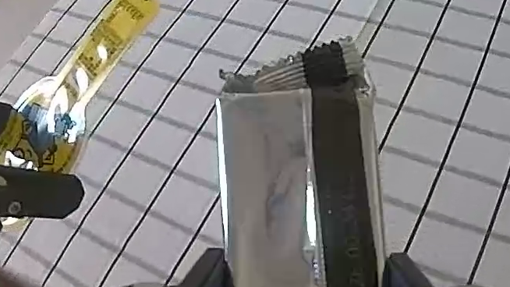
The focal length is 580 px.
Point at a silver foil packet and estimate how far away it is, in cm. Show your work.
Pixel: (296, 137)
Edge pixels: (225, 245), (382, 229)
Apparent size = √((382 − 225)² + (245 − 229)²) = 158 px
Physical size ≈ 3.6 cm
Distance = focal length × physical size / apparent size = 580 × 3.6 / 158 = 13.2 cm
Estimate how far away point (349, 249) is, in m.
0.130
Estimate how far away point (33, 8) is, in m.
0.606
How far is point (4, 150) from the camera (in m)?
0.224
